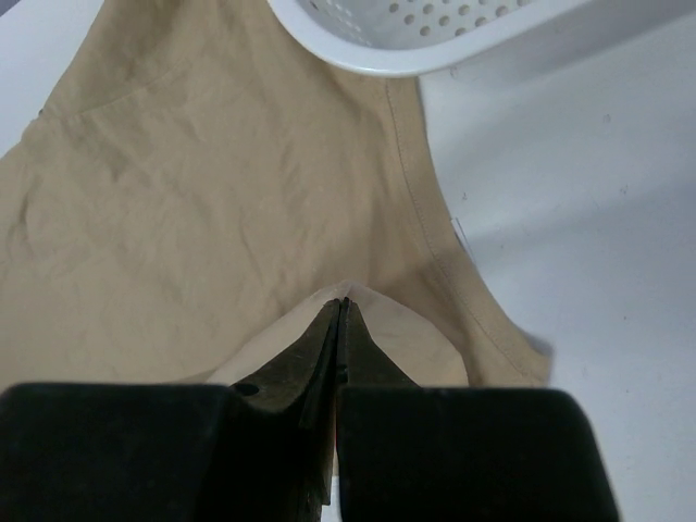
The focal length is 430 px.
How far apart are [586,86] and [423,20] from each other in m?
0.10

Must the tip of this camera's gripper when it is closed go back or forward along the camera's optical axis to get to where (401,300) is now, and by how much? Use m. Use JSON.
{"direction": "forward", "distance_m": 0.130}

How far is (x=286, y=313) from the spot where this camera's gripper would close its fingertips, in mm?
164

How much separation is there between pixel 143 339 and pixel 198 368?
5.9cm

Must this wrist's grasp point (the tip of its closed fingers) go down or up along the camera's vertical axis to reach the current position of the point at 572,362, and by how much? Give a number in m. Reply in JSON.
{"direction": "down", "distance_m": 0.044}

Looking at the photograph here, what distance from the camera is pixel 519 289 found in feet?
0.84

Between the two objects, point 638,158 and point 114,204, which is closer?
point 638,158

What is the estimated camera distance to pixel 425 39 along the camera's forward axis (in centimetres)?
25.0

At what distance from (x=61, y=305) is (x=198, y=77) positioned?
9.50 inches

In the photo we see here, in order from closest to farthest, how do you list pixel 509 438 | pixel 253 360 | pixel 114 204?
pixel 509 438 → pixel 253 360 → pixel 114 204

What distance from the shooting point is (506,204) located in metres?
0.25

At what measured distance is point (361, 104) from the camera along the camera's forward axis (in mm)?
269

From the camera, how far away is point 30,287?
0.39 meters

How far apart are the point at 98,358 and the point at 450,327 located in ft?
1.01

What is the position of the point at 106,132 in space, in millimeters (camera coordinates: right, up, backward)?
(-192, 97, -324)

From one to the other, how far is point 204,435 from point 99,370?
41.5 centimetres

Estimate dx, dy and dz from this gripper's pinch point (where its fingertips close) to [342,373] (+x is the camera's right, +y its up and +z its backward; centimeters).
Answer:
(0.2, -0.5, 6.3)

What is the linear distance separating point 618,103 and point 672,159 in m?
0.04

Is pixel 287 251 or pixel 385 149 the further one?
pixel 287 251

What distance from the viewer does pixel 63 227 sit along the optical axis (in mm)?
359

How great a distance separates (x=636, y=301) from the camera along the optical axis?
9.39 inches

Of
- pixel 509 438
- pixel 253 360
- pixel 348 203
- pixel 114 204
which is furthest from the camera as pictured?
pixel 114 204

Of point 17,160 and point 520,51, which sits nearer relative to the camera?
point 520,51

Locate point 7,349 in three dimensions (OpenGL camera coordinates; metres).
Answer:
(-0.341, -0.088, -0.411)

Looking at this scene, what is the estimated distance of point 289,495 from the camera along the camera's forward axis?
0.201 feet

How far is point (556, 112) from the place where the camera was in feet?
0.78

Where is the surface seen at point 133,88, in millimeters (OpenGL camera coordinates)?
(-165, 126, -313)
